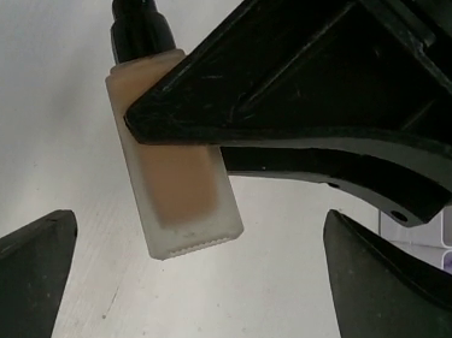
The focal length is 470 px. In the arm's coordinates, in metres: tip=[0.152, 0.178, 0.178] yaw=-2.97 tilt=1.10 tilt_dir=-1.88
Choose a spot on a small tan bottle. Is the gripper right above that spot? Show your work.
Small tan bottle: at (183, 193)
Where the gripper would land: (191, 222)
Error right in the picture: about -0.001 m
Error up in the picture: about 0.009 m
Picture right, in the arm's axes = (cos(yaw), sin(yaw)) = (cos(-2.97), sin(-2.97)) = (-0.985, -0.171)
Picture up, in the arm's axes = (-sin(yaw), cos(yaw)) = (0.171, -0.985)
Move = error right * picture right + error up * picture up = -0.001 * (-0.985, -0.171) + 0.009 * (0.171, -0.985) = (0.003, -0.009) m
Target = tip + move = (0.152, 0.178) + (0.003, -0.009) = (0.155, 0.169) m
Distance to move = sqrt(0.003^2 + (-0.009)^2) = 0.009 m
Lined up (within 0.02 m)? 0.009 < 0.02, so yes
